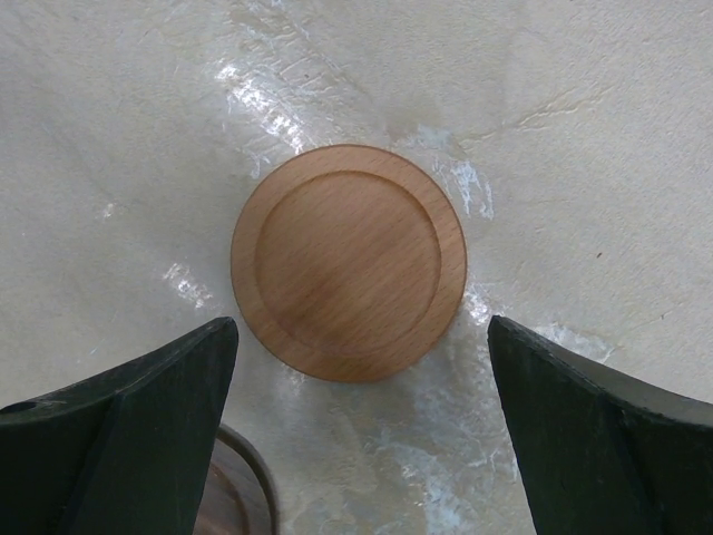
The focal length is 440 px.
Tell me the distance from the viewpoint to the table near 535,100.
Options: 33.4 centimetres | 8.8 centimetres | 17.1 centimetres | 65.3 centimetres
17.1 centimetres
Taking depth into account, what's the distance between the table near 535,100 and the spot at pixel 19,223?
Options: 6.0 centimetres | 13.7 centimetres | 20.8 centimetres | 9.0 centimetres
20.8 centimetres
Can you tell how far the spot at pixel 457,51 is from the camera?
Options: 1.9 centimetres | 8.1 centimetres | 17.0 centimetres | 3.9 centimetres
17.0 centimetres
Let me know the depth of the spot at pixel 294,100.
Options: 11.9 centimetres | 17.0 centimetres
17.0 centimetres
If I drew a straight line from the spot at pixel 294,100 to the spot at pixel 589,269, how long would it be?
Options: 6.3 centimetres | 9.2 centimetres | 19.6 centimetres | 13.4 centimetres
13.4 centimetres
